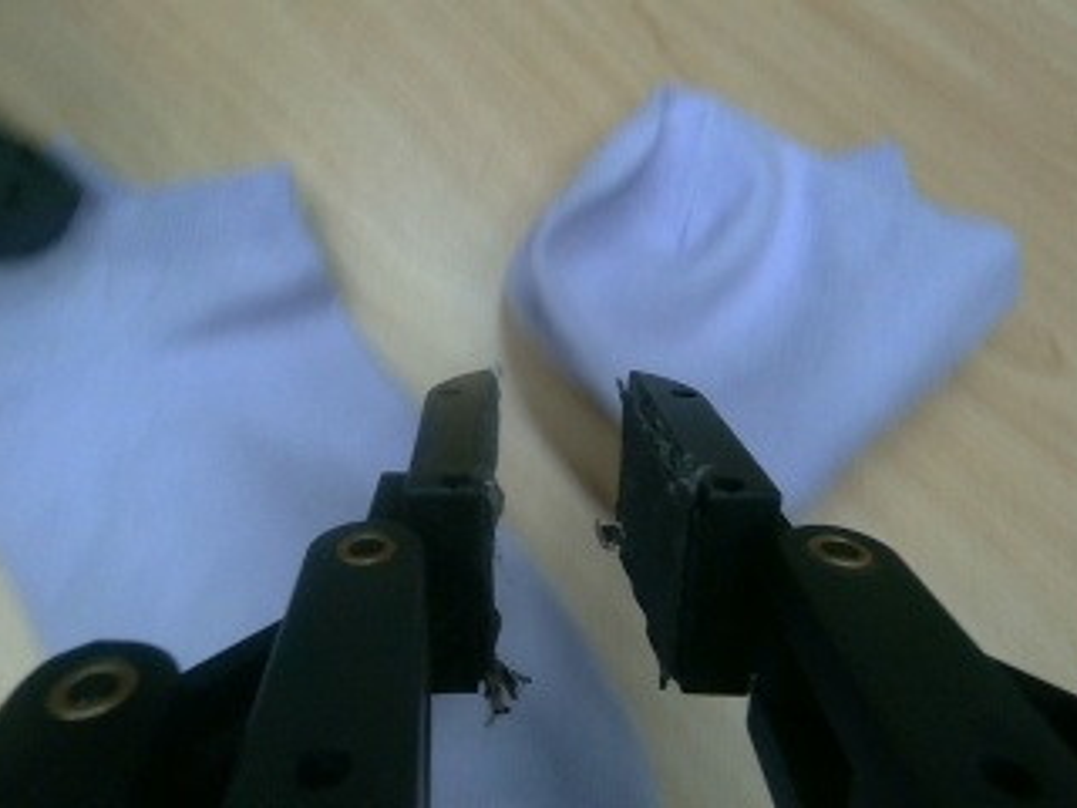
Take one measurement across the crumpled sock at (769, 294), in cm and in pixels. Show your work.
Real size ≈ 9.0 cm
Endpoints: (588, 166), (915, 397)
Apparent size = √((915 − 588)² + (397 − 166)²) = 400 px
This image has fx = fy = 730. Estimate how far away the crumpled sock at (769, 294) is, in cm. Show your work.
Distance from the camera = focal length × real size ÷ apparent size = 730 × 9.0 ÷ 400 = 16.4 cm
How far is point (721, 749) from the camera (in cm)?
13.4
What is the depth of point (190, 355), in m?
0.15
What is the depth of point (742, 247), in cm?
16.6
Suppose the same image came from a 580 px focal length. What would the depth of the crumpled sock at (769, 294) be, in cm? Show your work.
Distance from the camera = focal length × real size ÷ apparent size = 580 × 9.0 ÷ 400 = 13.1 cm
